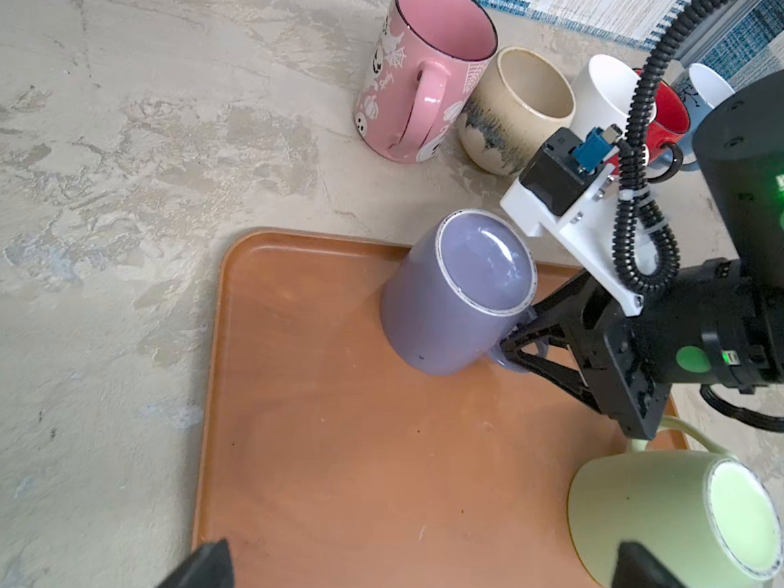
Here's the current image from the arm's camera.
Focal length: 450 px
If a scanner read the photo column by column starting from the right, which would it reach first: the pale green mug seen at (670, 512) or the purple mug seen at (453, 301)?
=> The pale green mug
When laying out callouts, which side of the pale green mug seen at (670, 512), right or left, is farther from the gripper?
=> Right
